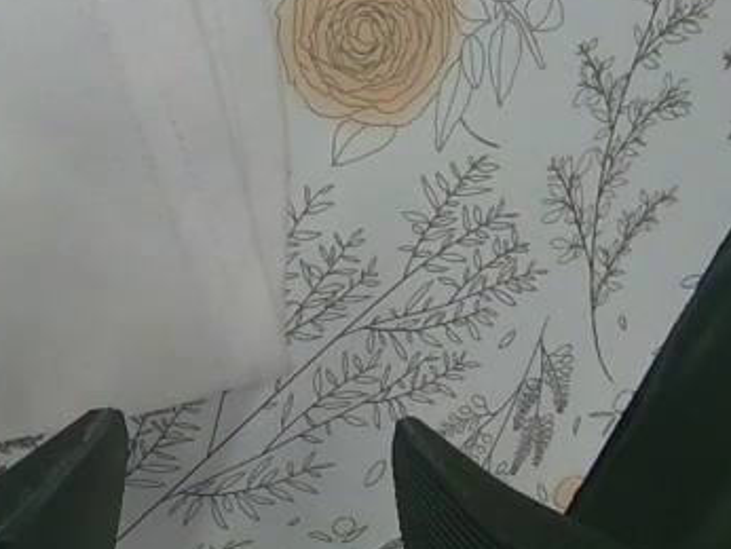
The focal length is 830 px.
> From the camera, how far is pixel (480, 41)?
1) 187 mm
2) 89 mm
1
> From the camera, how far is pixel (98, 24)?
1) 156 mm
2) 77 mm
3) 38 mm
1
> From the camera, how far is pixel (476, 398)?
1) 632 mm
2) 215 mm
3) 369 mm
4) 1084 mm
2
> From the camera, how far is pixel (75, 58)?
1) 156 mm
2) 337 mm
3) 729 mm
1
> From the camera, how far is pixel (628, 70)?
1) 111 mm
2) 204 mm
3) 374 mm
2
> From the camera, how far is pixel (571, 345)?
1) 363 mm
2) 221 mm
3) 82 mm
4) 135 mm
2
